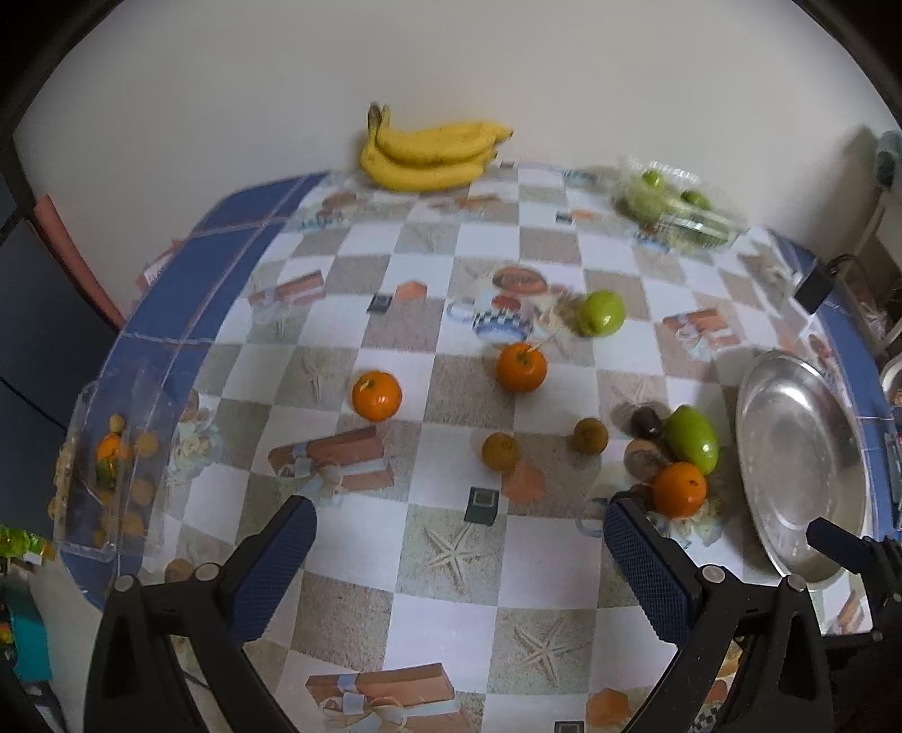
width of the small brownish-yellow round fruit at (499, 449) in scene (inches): 1.0
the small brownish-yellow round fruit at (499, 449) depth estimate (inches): 8.7
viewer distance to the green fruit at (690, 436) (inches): 8.2
